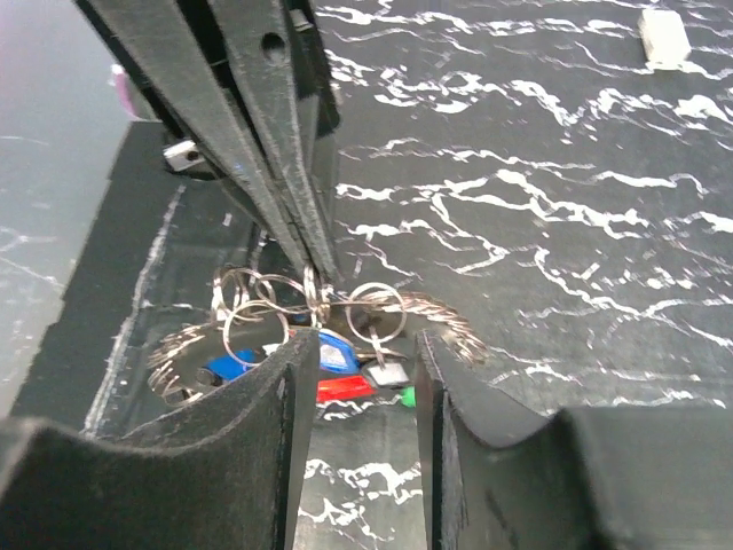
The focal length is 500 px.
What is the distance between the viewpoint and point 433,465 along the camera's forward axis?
0.100 meters

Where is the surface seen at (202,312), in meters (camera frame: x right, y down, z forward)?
(-0.111, 0.025, 0.342)

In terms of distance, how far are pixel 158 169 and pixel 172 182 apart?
2.0 centimetres

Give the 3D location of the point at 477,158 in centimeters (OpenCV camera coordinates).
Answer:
(8.9, -9.4, 39.8)

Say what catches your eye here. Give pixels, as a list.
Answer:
- keys [332, 352]
- keyring [442, 316]

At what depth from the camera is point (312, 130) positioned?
0.189m

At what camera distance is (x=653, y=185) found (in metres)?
0.379

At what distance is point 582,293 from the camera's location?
1.103 ft

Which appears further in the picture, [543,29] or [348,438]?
[543,29]

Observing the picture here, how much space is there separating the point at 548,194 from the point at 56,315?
362mm

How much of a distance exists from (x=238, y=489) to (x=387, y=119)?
0.389 metres

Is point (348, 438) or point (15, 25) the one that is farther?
point (15, 25)

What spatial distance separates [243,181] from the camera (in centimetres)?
16.7

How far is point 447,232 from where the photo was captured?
365 millimetres

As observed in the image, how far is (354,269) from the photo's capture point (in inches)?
13.84

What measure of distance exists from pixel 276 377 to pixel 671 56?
50.2 cm

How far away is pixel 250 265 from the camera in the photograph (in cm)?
35.8
